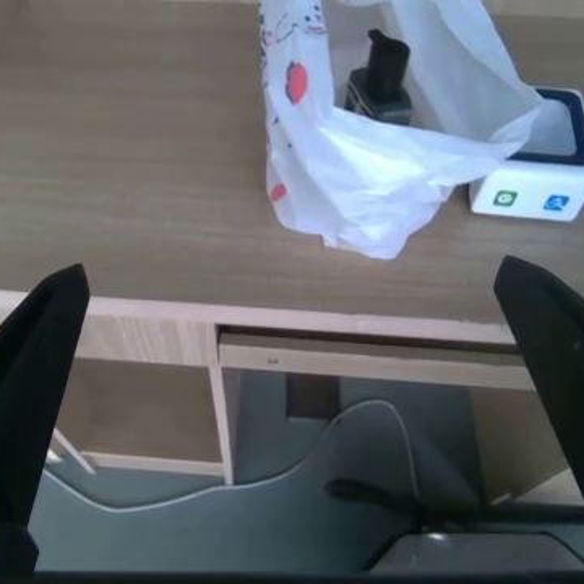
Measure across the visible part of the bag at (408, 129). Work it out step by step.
Actual size ≈ 20.1 cm
Opposite edges: (266, 129), (529, 129)
Apparent size = 529 - 266 = 263 px
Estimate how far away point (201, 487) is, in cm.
102.3
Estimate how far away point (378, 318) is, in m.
0.433
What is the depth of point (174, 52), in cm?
64.0
